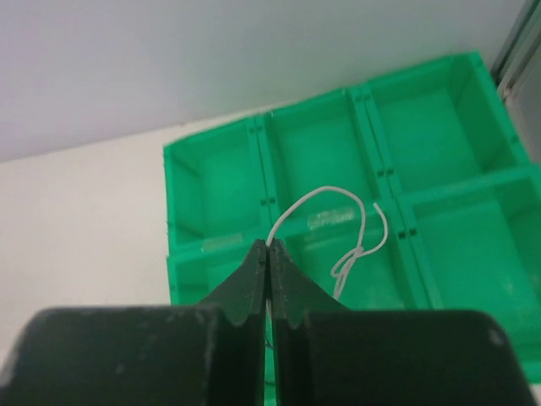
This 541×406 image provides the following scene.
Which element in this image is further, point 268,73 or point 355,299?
point 268,73

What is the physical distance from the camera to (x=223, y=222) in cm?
43.7

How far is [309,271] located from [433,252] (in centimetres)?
13.6

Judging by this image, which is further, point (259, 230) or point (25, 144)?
point (25, 144)

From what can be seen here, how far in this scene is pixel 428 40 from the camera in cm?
37.2

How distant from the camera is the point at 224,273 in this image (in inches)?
16.15

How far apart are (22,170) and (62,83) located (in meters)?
0.270

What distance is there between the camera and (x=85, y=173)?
0.543 meters

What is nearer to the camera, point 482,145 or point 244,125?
point 482,145

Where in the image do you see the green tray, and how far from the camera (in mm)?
(221, 181), 458 mm

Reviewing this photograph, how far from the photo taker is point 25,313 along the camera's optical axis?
1.616ft

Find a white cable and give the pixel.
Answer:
[326,188]

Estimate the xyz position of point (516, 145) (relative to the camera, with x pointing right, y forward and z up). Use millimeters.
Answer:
(224, 300, 57)

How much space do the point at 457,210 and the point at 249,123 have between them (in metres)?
0.249

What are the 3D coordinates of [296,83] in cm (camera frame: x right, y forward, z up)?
(3.3, 43.4, 16.4)

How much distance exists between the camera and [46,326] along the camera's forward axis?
33mm

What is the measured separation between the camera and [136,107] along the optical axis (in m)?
0.472

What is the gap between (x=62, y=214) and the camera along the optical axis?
0.531 meters

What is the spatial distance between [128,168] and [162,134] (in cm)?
7.8
